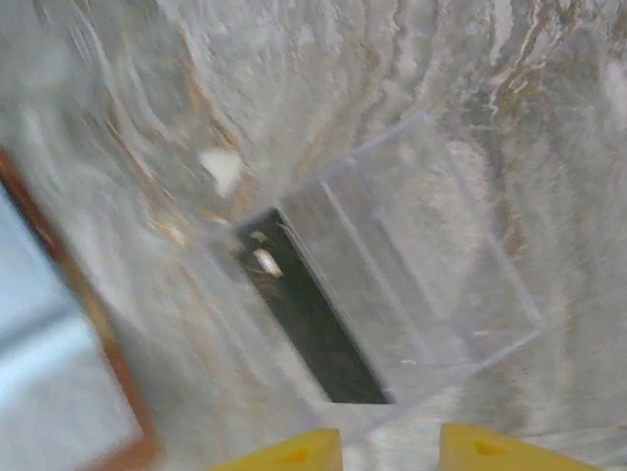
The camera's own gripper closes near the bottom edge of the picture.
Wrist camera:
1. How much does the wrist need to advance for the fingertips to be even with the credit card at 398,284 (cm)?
16.1 cm from the fingertips.
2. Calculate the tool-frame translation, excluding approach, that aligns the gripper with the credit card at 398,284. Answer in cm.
Move 0.6 cm right and 5.2 cm down.
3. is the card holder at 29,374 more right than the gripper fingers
No.
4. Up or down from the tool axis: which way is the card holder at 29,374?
The gripper should go down.
